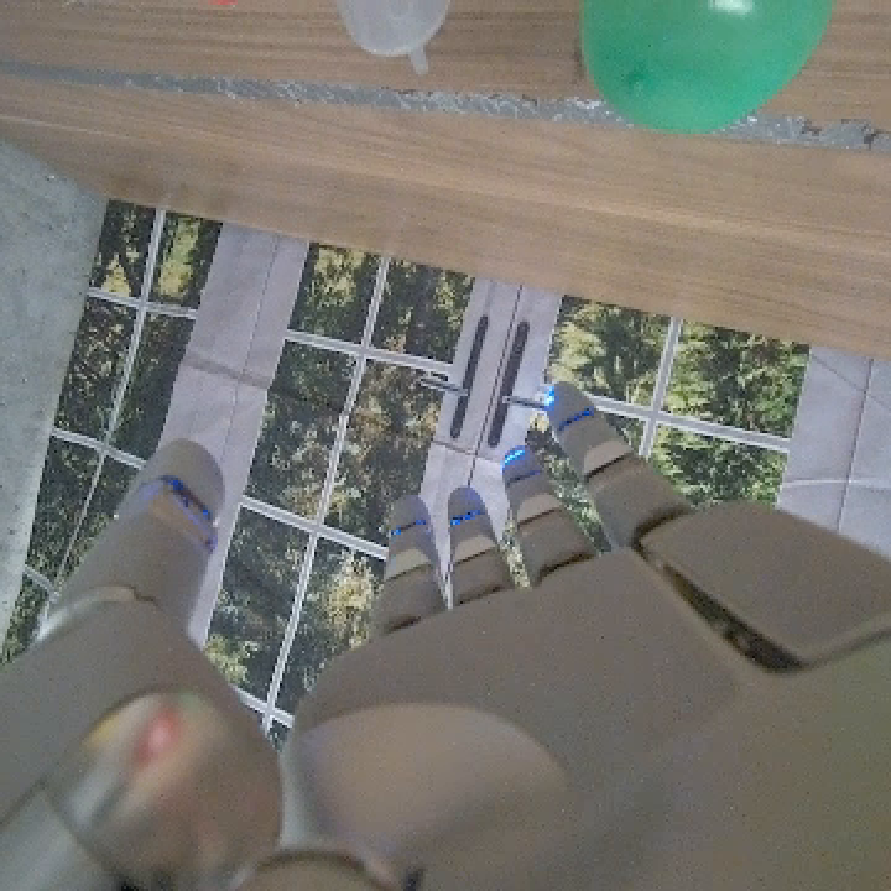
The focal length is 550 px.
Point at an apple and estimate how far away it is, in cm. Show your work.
Location: (704, 58)
Opposite edges: (585, 66), (803, 66)
Span in pixels = 803 - 585 = 218 px
Physical span ~ 6.2 cm
Distance from the camera = focal length * physical span / span in pixels = 550 * 6.2 / 218 = 15.6 cm
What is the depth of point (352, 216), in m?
0.554
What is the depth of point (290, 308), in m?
0.687
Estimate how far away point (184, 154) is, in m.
0.550
